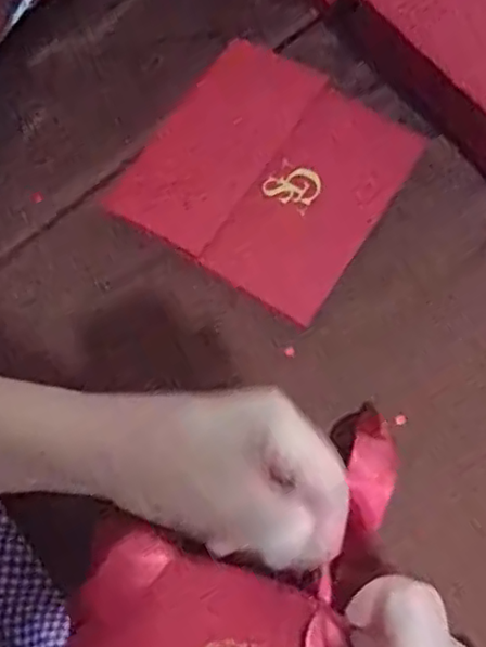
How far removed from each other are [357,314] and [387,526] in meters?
0.113

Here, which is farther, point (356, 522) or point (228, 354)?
point (228, 354)

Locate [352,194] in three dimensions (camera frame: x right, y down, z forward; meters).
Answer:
(0.063, -0.075, 0.410)

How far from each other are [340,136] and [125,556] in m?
0.266

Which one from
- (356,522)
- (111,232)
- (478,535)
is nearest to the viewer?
(356,522)

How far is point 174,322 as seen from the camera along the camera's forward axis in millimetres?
394

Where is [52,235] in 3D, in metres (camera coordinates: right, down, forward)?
(-0.111, -0.051, 0.406)

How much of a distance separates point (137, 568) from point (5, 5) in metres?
0.325

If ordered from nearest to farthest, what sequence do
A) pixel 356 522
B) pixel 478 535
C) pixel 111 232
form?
pixel 356 522 → pixel 478 535 → pixel 111 232

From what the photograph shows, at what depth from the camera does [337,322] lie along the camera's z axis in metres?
0.390

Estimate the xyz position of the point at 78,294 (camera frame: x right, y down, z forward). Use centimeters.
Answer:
(-9.4, -1.7, 39.8)

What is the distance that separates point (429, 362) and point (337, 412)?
0.058 m

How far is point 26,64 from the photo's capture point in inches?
16.97

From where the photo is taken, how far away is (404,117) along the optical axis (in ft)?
1.370

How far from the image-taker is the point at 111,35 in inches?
17.53

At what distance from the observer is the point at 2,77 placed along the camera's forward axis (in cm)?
42.7

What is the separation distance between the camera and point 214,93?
0.426 metres

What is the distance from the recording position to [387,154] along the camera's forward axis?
41.7 centimetres

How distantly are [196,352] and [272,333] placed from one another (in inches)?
1.72

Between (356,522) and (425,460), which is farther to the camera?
(425,460)

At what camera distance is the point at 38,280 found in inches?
15.71

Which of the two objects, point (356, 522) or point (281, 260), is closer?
point (356, 522)

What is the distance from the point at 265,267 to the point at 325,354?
0.196ft
